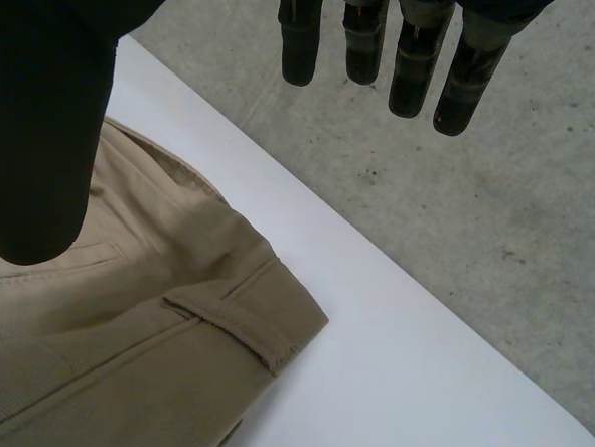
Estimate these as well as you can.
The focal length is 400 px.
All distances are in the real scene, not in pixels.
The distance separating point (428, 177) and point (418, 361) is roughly 24.1 centimetres.
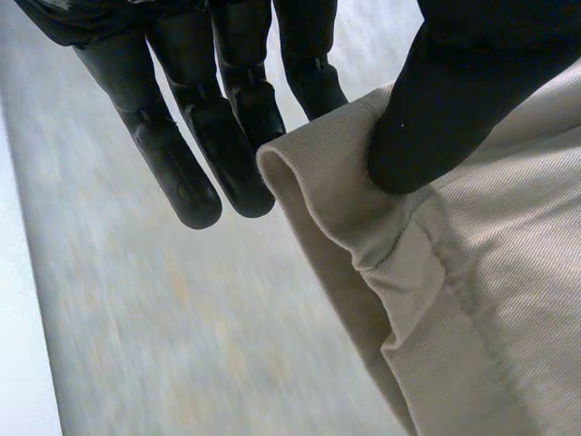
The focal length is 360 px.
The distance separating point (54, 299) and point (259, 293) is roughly 34.4 centimetres.
